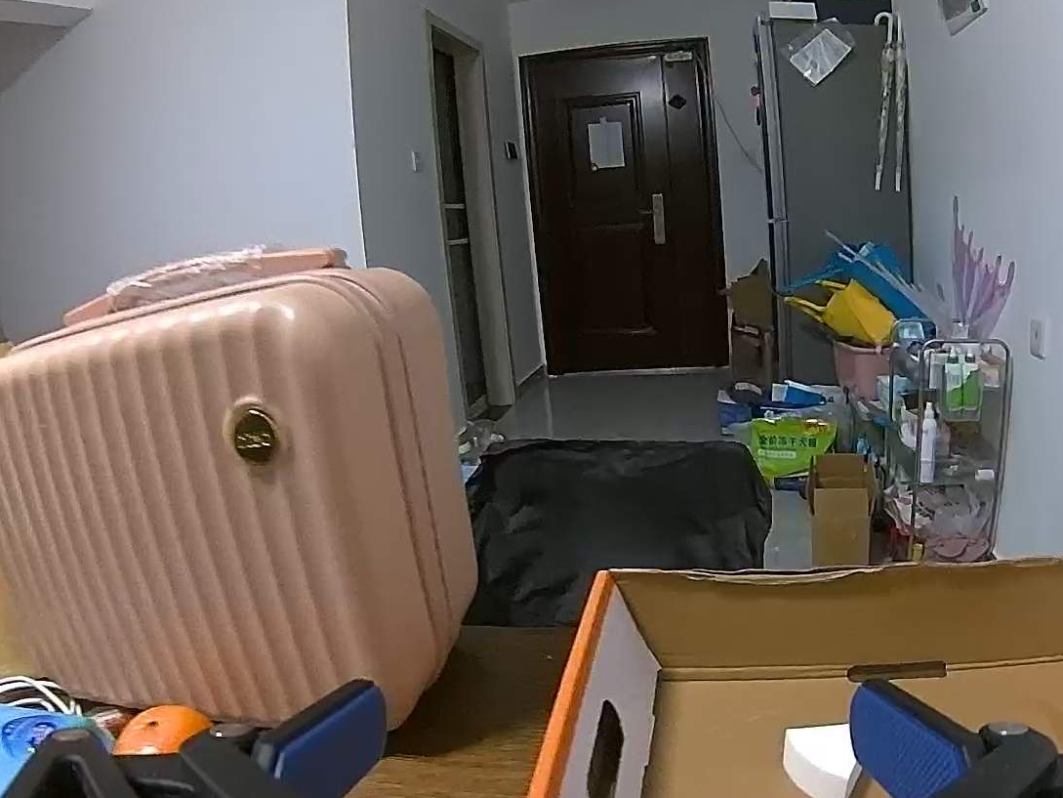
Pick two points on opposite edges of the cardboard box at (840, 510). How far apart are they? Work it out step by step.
Actual size ≈ 17.2 cm
Opposite edges: (810, 510), (872, 510)
Size in the image = 872 − 810 = 62 px
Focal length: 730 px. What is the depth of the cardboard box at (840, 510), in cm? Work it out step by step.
Distance from the camera = focal length × actual size ÷ size in the image = 730 × 17.2 ÷ 62 = 202.5 cm
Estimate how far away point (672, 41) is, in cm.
382.4
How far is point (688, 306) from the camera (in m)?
4.533
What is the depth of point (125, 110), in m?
2.202
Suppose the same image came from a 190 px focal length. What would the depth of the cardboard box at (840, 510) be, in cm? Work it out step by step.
Distance from the camera = focal length × actual size ÷ size in the image = 190 × 17.2 ÷ 62 = 52.7 cm
